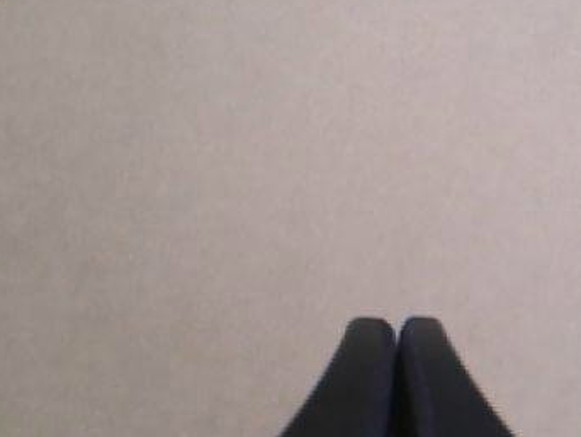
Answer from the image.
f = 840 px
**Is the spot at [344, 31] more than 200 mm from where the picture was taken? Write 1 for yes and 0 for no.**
1

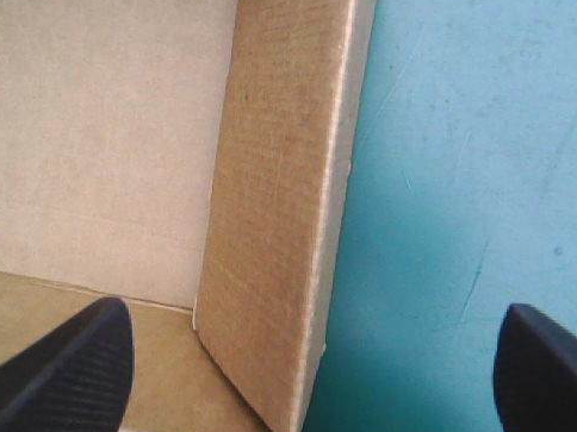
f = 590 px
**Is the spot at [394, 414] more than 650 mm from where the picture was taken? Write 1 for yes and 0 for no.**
0

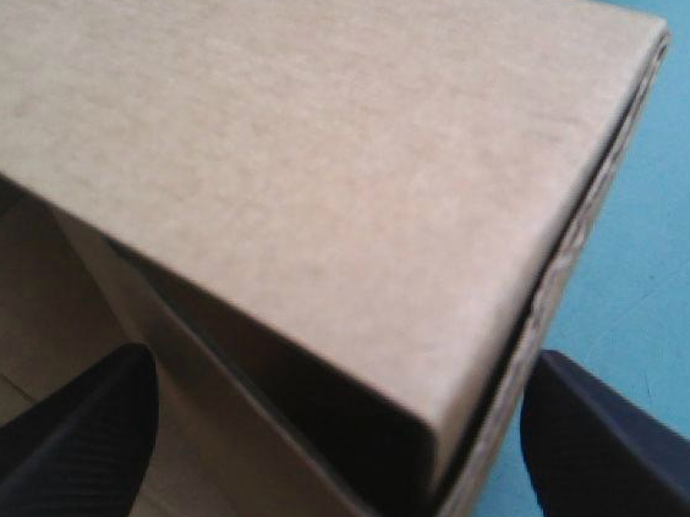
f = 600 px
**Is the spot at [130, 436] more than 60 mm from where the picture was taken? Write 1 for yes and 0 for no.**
1

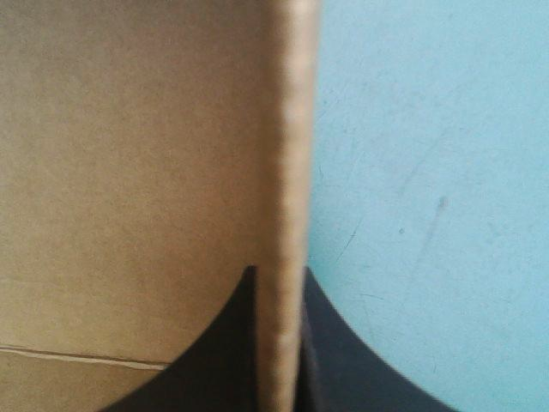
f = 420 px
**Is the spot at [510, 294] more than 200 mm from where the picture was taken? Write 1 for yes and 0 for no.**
1

